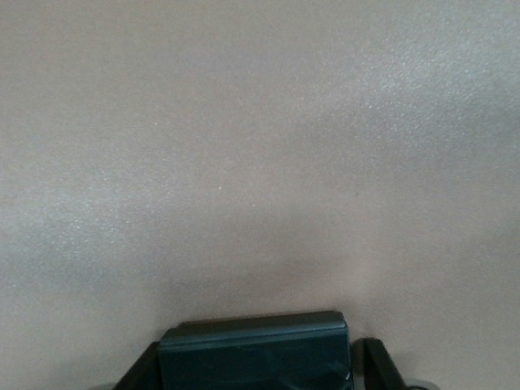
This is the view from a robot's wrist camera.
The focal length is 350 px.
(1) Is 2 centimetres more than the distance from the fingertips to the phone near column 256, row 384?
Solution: No
